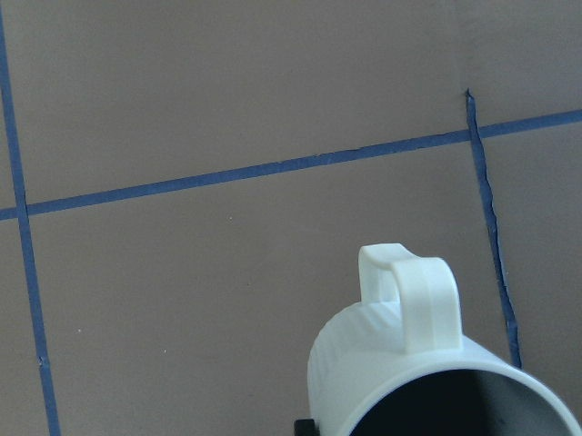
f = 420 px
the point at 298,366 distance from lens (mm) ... 357
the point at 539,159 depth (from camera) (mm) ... 352
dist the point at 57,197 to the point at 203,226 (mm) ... 134
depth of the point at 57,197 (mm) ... 375
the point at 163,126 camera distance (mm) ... 371
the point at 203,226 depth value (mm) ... 367
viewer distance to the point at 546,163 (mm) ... 351
